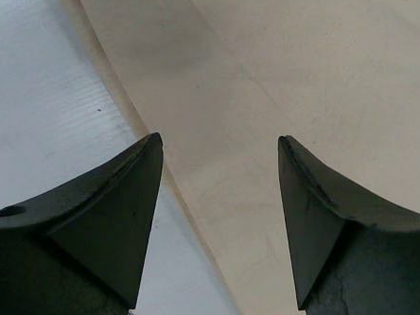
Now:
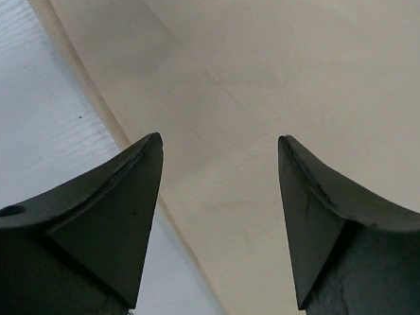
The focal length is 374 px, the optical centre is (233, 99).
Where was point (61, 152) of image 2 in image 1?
[77, 147]
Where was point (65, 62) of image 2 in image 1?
[85, 50]
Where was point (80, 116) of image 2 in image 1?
[99, 109]
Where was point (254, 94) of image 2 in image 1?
[292, 92]
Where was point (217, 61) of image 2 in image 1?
[254, 54]
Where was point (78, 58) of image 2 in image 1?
[100, 45]
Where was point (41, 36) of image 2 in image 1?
[58, 19]
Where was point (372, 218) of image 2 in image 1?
on the gripper
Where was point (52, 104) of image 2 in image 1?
[68, 95]
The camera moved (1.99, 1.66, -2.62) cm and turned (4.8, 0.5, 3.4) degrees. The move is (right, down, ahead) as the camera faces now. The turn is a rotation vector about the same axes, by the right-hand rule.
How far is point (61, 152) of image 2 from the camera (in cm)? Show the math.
Match in image 1: (77, 147)
Lens distortion: small
With the camera's turn undone = (77, 147) rotated by (-4.8, -0.5, -3.4) degrees = (75, 189)
Disparity in y = 189 − 152 = 37 px
Pixels from centre = 189 − 99 = 90 px
Depth = (focal length × move down − pixels from centre × move ahead) / disparity = (374 × 1.66 − 90 × (-2.62)) / 37 = (620.84 − (-235.8)) / 37 = 856.64 / 37 = 23.2 cm
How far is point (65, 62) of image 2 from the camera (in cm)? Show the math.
Match in image 1: (85, 50)
Lens distortion: small
With the camera's turn undone = (85, 50) rotated by (-4.8, -0.5, -3.4) degrees = (80, 90)
Disparity in y = 90 − 62 = 28 px
Pixels from centre = 90 − 99 = -9 px
Depth = (focal length × move down − pixels from centre × move ahead) / disparity = (374 × 1.66 − (-9) × (-2.62)) / 28 = (620.84 − 23.58) / 28 = 597.26 / 28 = 21.3 cm
